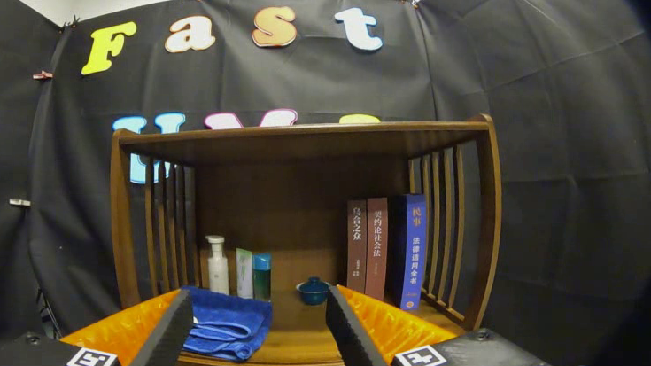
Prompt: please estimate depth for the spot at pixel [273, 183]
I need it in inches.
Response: 28 in.

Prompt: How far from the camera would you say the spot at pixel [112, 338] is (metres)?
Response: 0.07 m.

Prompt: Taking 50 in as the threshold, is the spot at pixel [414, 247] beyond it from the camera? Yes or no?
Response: No.

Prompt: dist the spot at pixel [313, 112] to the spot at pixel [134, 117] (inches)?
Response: 30 in.

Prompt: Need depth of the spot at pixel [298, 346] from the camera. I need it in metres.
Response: 0.40 m.

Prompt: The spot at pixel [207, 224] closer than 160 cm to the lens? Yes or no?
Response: Yes.

